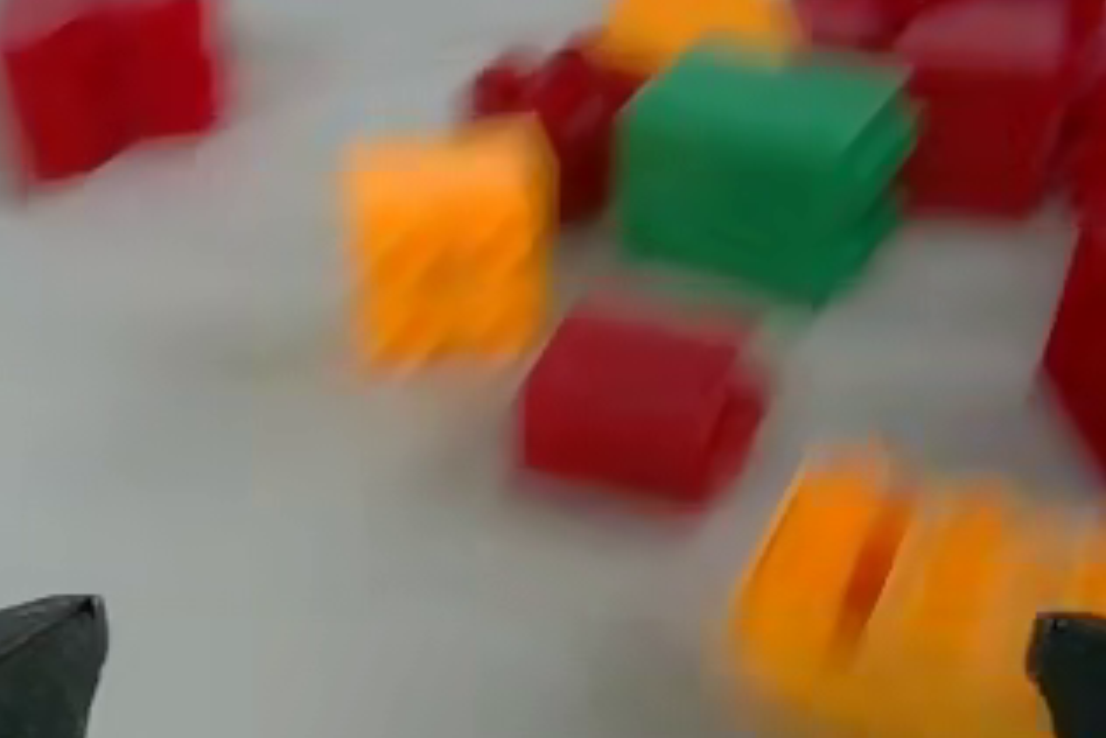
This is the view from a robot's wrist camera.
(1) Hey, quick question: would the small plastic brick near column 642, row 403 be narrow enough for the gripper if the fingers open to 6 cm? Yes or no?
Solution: yes
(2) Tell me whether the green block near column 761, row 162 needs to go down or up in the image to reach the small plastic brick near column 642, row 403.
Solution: down
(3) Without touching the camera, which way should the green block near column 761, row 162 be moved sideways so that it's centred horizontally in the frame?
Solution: left
